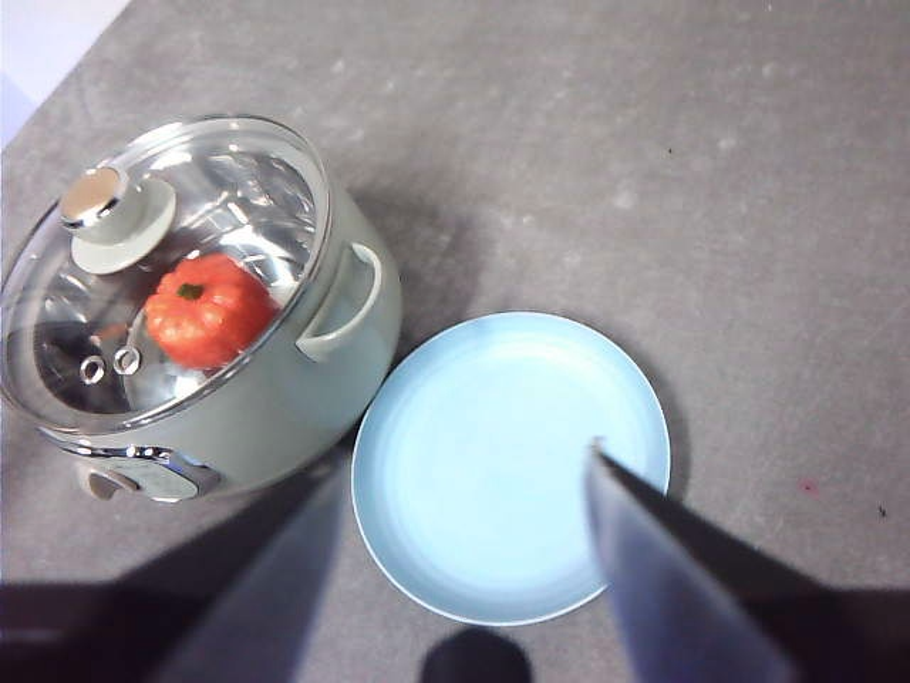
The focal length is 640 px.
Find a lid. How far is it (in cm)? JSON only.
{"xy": [235, 188], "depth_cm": 47.3}
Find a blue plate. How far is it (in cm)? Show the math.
Location: (475, 434)
Edge pixels: (419, 602), (592, 330)
Apparent span = √((592 − 419)² + (602 − 330)²) = 322 px
Actual span ≈ 19.8 cm
Depth = focal length × actual span / apparent span = 640 × 19.8 / 322 = 39.4 cm
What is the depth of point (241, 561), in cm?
8.4
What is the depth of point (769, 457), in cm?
37.3
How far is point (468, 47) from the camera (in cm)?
63.1
